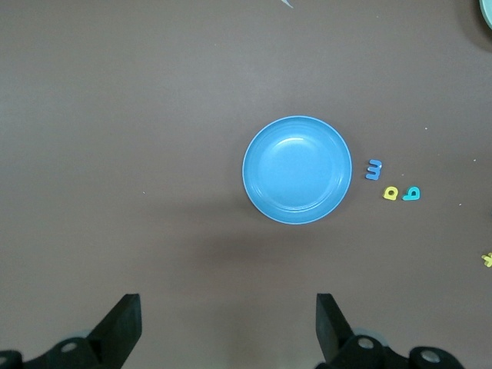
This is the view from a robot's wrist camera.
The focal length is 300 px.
So if I just push forward from here, do I pass within 5 cm of the blue plate at [297, 163]? Return JSON.
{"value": false}
